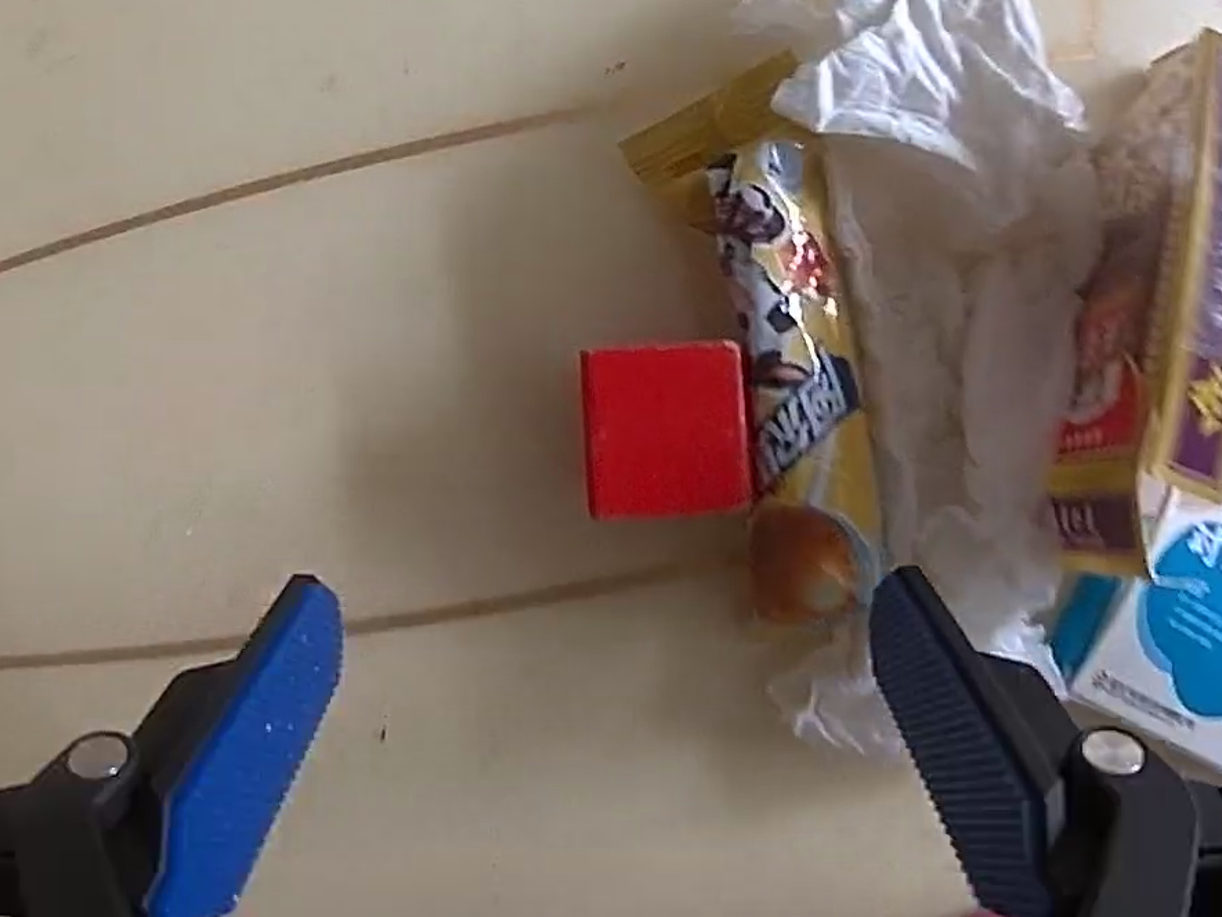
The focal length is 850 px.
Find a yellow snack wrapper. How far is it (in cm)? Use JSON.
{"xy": [738, 174], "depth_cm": 15.1}
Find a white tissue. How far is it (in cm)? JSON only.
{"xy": [961, 174], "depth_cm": 14.7}
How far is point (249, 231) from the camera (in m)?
0.176
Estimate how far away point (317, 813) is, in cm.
17.3
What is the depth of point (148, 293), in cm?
17.5
